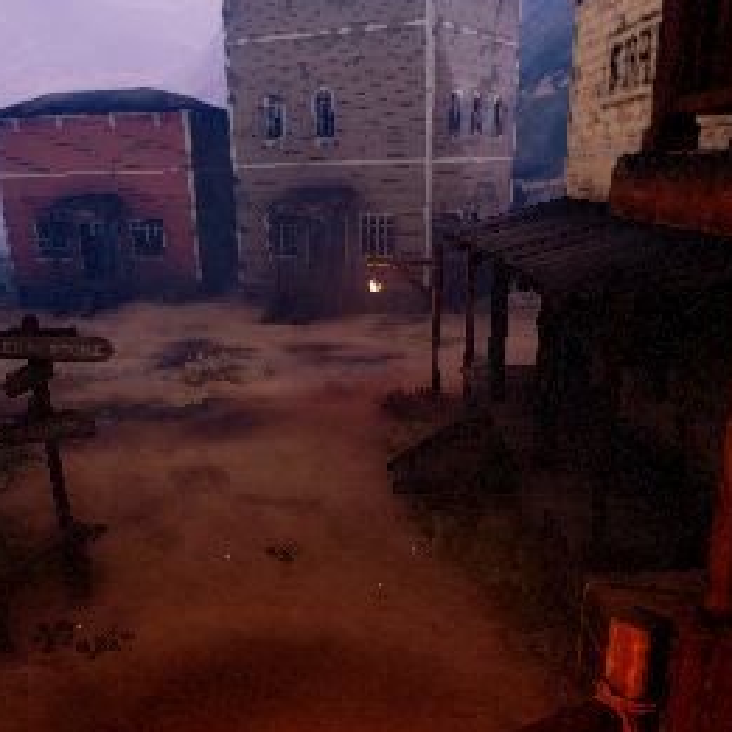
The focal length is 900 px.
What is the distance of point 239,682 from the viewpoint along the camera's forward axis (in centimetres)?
881

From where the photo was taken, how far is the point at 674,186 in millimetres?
3703

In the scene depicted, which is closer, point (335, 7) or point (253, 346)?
point (253, 346)

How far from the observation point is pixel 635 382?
45.7ft

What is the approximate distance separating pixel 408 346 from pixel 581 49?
36.9ft

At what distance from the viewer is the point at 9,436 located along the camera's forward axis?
10.7m

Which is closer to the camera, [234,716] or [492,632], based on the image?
[234,716]

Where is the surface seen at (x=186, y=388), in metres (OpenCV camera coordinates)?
(-4.47, 0.69, 22.52)

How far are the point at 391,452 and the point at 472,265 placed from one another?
455 centimetres

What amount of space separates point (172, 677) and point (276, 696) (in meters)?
1.21

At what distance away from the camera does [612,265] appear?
9.70 metres

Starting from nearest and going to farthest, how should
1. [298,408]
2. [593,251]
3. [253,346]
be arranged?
[593,251]
[298,408]
[253,346]

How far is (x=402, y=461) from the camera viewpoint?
1566 cm

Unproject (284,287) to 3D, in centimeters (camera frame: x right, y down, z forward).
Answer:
(-297, -254, 3362)

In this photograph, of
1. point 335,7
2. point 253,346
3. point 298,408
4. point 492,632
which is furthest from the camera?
point 335,7

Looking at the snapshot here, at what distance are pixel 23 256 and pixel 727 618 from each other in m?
37.4

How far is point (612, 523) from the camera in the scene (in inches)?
407

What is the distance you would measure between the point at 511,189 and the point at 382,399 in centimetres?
2192

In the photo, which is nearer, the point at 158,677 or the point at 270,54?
the point at 158,677

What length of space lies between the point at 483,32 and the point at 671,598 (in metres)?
31.4

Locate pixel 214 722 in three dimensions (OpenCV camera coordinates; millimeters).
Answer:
(-1463, 3419, 8091)

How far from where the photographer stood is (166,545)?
1254 centimetres

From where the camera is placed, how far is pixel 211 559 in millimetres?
11988
